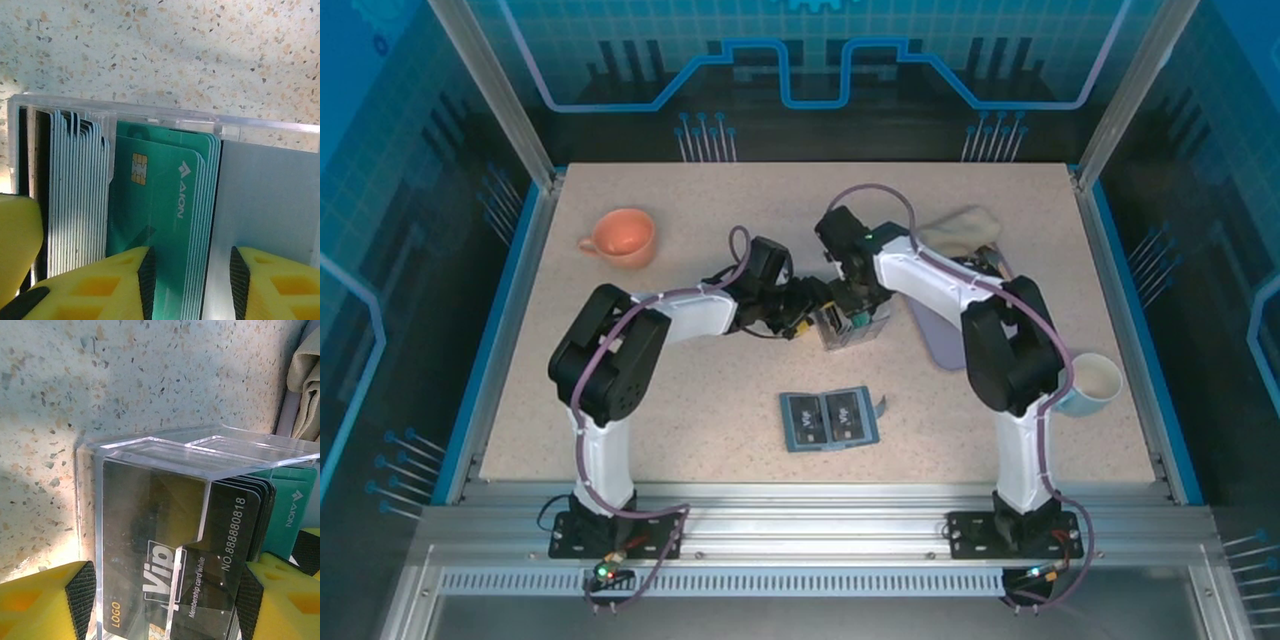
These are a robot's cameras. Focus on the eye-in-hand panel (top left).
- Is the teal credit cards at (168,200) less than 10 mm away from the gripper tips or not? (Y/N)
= N
